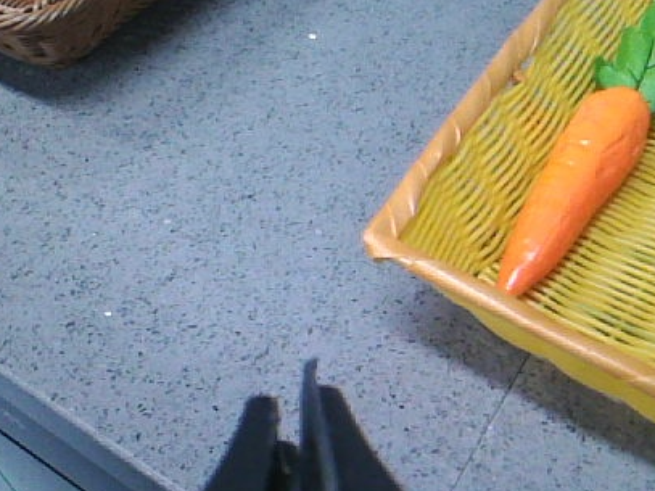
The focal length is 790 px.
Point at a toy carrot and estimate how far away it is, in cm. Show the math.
Location: (599, 147)
Edge pixels: (566, 128), (634, 167)
Span in the image = √((634 − 566)² + (167 − 128)²) = 78 px
Real span ≈ 3.8 cm
Distance = focal length × real span / span in the image = 790 × 3.8 / 78 = 38.5 cm
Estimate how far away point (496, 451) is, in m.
0.328
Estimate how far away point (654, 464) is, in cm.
32.2
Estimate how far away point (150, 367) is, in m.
0.360
